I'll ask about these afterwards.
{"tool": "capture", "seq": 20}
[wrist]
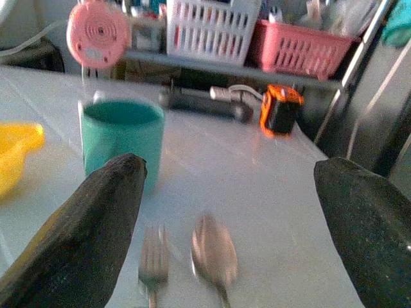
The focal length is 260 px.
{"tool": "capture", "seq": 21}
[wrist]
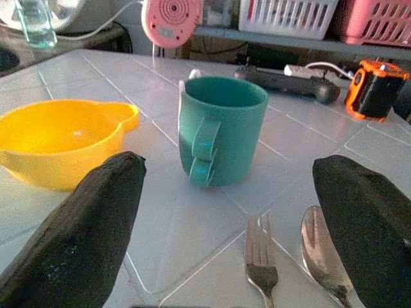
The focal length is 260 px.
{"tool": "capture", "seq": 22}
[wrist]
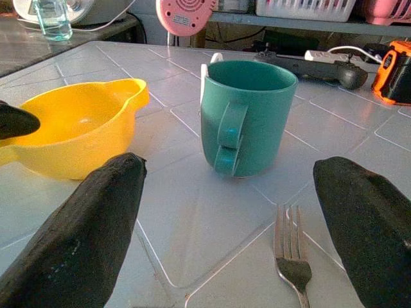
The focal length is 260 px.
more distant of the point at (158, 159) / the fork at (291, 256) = the point at (158, 159)
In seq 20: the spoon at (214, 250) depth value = 8.3 inches
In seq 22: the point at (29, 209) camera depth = 7.5 inches
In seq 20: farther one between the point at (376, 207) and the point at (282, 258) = the point at (282, 258)
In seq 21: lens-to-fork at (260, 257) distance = 7.2 inches
